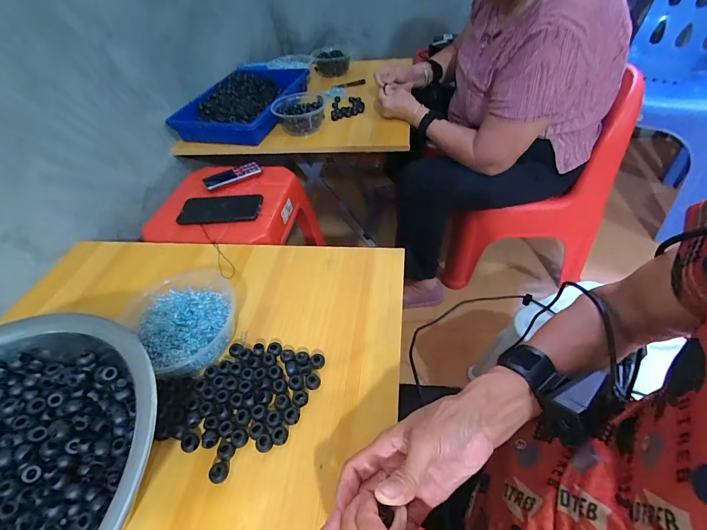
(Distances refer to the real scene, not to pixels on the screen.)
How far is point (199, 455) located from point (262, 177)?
54.3 centimetres

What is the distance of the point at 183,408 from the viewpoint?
375 mm

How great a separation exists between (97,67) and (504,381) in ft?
2.70

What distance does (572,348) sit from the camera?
0.34m

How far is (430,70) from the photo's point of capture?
79.9 centimetres

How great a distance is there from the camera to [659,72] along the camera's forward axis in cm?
100.6

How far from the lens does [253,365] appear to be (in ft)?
1.32

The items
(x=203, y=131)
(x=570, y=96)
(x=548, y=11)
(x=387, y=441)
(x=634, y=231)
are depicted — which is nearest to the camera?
(x=387, y=441)

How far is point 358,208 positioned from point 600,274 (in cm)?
84.1

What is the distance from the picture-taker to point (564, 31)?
0.53m

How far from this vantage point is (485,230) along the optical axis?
0.90 meters

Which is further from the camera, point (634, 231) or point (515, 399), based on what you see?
point (634, 231)

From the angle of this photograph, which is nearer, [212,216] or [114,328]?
[114,328]

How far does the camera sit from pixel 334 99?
86.0cm

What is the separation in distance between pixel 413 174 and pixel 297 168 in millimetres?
381

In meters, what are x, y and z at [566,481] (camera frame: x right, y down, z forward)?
(0.171, 0.175, 0.276)

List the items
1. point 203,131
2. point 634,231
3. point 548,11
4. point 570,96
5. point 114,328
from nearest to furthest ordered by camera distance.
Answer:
point 114,328
point 548,11
point 570,96
point 203,131
point 634,231

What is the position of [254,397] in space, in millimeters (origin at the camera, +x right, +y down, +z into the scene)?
(-108, 145, 373)

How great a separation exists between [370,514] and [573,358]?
9.64 inches

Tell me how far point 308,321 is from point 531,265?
2.710ft

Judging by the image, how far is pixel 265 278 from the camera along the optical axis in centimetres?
51.7

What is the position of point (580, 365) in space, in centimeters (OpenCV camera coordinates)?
(22.6, 10.0, 34.2)
